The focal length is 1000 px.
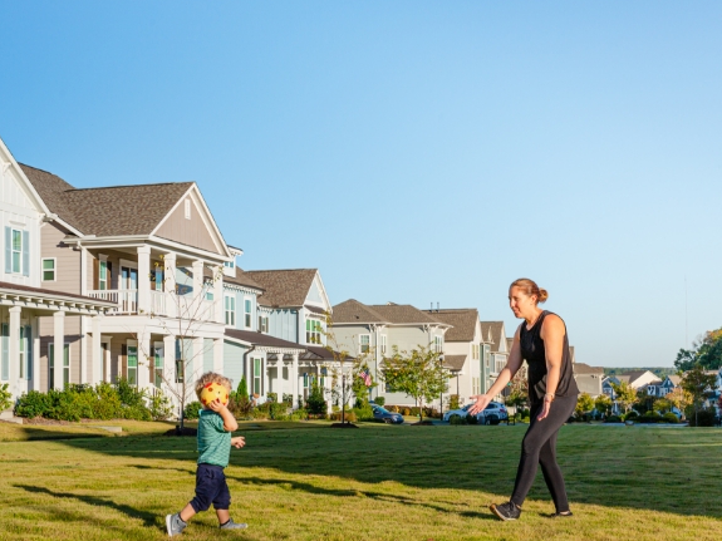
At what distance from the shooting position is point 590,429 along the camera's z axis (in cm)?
3764

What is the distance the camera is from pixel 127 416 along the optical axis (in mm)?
32936

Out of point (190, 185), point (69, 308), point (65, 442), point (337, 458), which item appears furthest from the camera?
point (190, 185)

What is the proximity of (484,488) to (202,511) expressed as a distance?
158 inches

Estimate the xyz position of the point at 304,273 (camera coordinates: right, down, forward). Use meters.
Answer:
(-3.44, 0.15, 60.60)

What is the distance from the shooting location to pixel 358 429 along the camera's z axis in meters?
31.6

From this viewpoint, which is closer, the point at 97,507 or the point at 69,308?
the point at 97,507

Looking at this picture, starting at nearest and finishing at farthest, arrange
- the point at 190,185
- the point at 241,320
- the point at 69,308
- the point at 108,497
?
the point at 108,497, the point at 69,308, the point at 190,185, the point at 241,320

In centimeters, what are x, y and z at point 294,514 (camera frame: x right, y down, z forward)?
(-59, 216, 883)

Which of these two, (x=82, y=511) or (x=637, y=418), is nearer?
(x=82, y=511)

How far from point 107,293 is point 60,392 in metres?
6.35

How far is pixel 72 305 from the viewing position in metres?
31.6

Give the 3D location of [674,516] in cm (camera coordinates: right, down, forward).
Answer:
(277, 217, 884)

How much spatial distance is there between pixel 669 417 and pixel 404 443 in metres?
60.8

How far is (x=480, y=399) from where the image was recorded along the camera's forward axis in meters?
8.72

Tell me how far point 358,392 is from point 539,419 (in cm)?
4532

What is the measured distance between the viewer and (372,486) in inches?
442

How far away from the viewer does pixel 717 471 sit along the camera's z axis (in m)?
13.9

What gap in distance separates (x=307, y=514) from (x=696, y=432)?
1086 inches

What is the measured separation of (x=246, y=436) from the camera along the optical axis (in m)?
25.7

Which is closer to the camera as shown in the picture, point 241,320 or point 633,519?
point 633,519

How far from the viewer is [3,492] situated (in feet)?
33.4

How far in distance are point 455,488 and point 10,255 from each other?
24327 millimetres
